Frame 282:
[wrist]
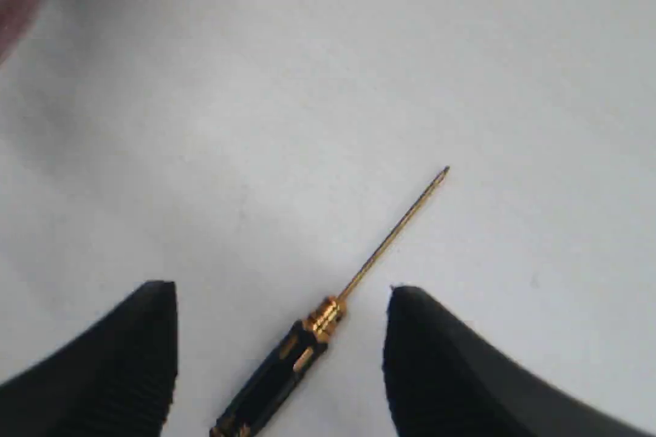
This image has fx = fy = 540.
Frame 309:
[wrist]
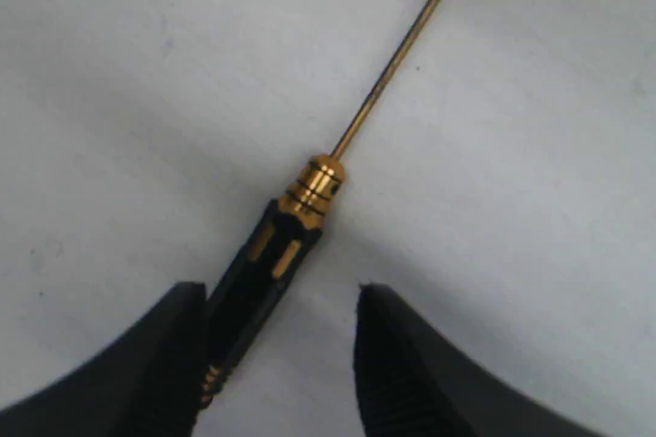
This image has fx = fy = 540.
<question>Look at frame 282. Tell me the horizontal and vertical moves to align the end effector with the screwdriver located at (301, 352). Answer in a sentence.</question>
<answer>Before approaching the screwdriver located at (301, 352), the arm must first move 11 millimetres right and 84 millimetres down.</answer>
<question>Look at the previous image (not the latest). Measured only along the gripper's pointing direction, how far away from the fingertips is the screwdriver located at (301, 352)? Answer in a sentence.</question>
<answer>Along the tool axis, the screwdriver located at (301, 352) sits beyond the tool tip by 102 millimetres.</answer>
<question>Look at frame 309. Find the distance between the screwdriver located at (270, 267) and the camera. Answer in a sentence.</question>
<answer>The screwdriver located at (270, 267) has a depth from the camera of 161 millimetres.</answer>
